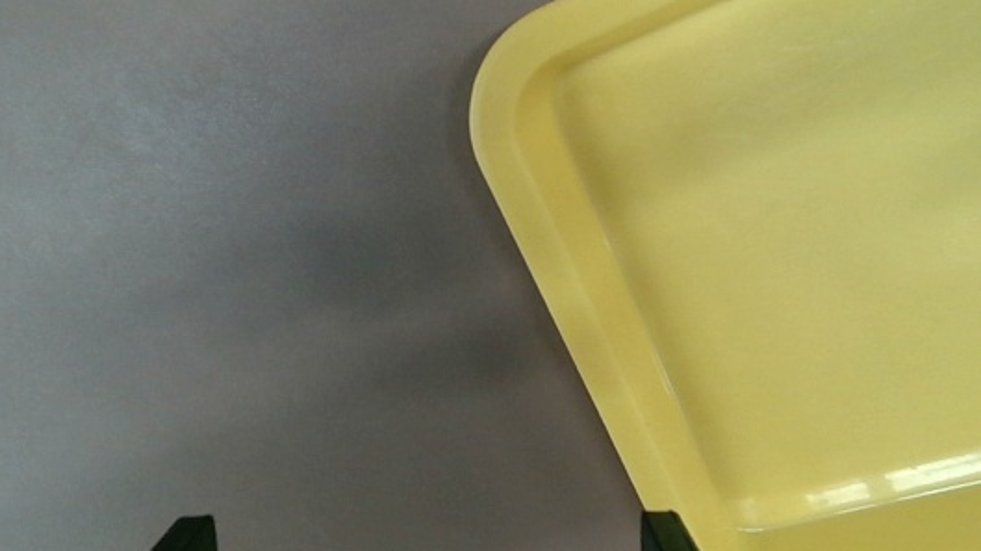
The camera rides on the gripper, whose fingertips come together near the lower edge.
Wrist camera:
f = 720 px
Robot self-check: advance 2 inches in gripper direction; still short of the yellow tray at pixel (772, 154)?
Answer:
Yes
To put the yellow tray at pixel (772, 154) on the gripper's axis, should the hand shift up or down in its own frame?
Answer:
Up
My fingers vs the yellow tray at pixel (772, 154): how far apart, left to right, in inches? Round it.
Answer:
Right by 4 inches
